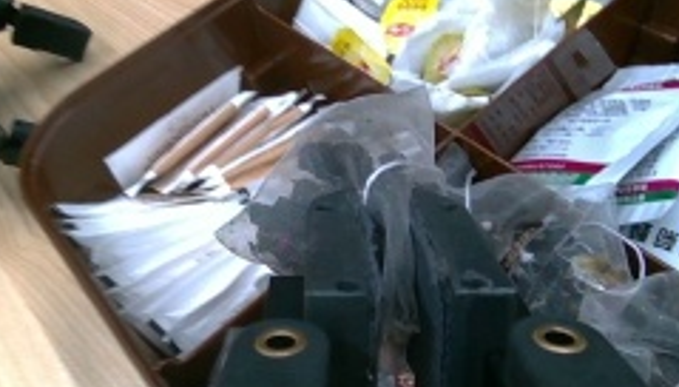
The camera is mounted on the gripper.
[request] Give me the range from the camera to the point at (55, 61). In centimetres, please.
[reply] 37.5 centimetres
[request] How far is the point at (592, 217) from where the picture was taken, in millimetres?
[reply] 180 millimetres
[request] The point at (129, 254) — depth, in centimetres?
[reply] 20.8 centimetres
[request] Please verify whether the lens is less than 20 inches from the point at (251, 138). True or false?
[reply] true
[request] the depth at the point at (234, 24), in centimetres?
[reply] 27.8 centimetres
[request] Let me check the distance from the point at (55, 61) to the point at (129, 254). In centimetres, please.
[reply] 22.1 centimetres
